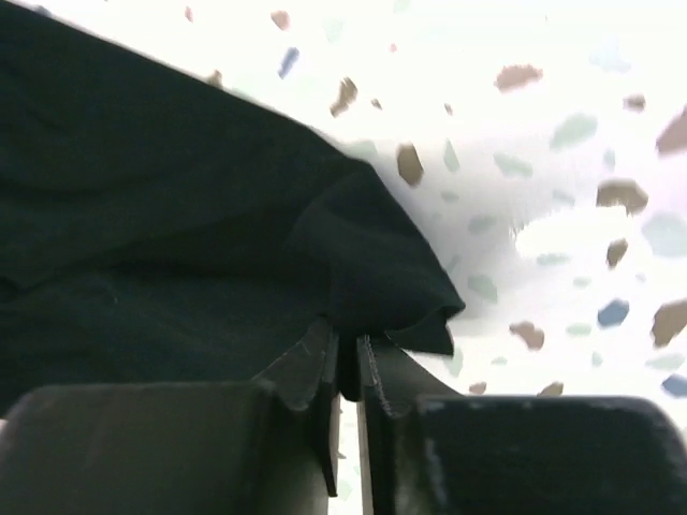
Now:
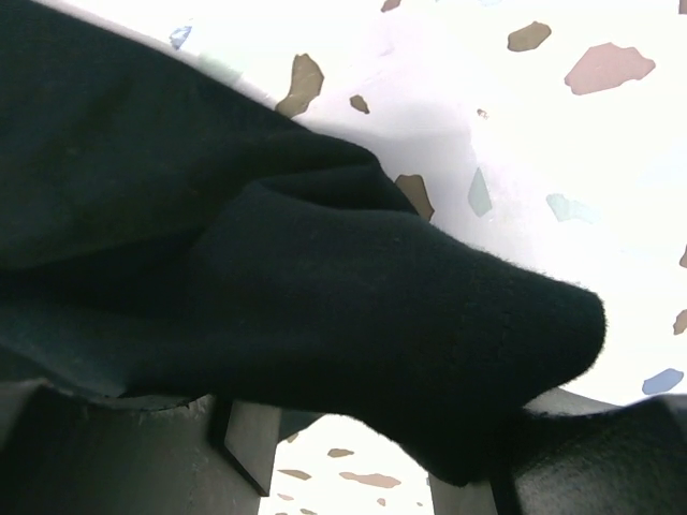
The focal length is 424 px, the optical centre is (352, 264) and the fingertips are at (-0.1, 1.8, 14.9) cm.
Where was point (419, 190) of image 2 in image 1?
[413, 155]
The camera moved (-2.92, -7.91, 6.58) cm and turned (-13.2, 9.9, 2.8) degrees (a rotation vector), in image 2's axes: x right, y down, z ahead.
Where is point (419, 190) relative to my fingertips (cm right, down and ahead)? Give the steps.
In image 1: (413, 155)
Lens distortion: small
With the camera's turn undone = (413, 155) rotated by (13.2, -9.9, -2.8) degrees = (333, 42)
Parallax in y = 42 - 190 = -148 px
Pixels from centre = 42 - 264 = -222 px
Depth = (focal length × move down - pixels from centre × move ahead) / parallax = (424 × (-7.91) - (-222) × 6.58) / (-148) = (-3353.84 - (-1460.76)) / (-148) = -1893.08 / (-148) = 12.8 cm
Right of the camera = (x - centre x) × depth / focal length = (419 - 352) × 12.8 / 424 = 2.0 cm
Down from the camera = (y - centre y) × depth / focal length = (190 - 264) × 12.8 / 424 = -2.2 cm
Offset = (right, down, depth) - fingertips = (2.0, -2.2, 12.8) - (-0.1, 1.8, 14.9) = (2.1, -4.0, -2.1) cm
Between the fingers? no
